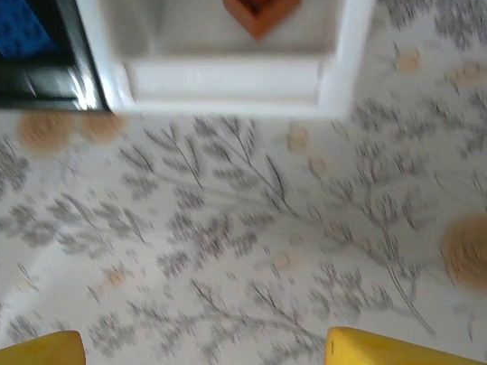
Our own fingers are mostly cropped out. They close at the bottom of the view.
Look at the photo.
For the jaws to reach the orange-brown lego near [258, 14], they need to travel 1.2 inches to the right, 3.5 inches up and 5.5 inches forward.
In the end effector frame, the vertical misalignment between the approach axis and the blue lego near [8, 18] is 3.5 inches up.
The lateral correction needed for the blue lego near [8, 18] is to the left.
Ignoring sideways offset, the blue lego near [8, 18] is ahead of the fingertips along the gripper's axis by 7.1 inches.
